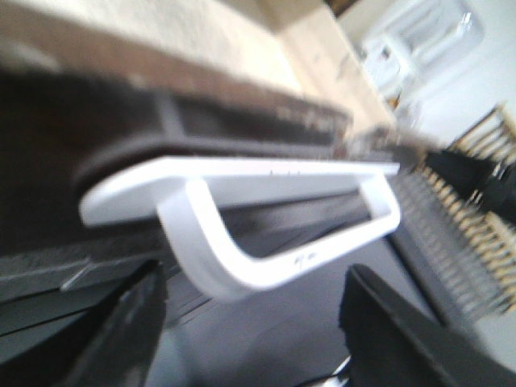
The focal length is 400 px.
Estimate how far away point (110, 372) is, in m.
0.075
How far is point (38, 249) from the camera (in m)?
0.119
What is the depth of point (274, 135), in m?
0.100
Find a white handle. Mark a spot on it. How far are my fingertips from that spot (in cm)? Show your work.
Where the fingertips would meet: pixel (257, 290), depth ≈ 11.6 cm
White handle: pixel (178, 189), depth ≈ 9.8 cm
Forward = object depth - fingertip depth = 9.8 - 11.6 = -1.8 cm
Right of the fingertips ≈ -1.9 cm
Down from the fingertips ≈ -3.0 cm
Straight-line distance = sqrt(forward^2 + right^2 + down^2) = sqrt((-1.8)^2 + (-1.9)^2 + (-3.0)^2) = 4.0 cm
